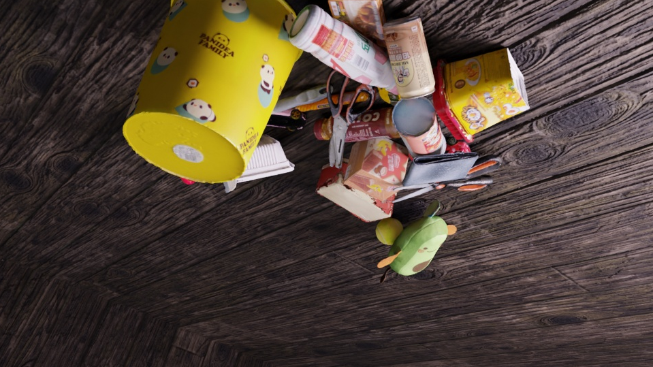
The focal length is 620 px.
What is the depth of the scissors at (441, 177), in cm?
120.8
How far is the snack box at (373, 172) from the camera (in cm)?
122.6
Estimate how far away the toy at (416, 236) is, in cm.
142.3
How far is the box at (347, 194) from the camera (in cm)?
135.5
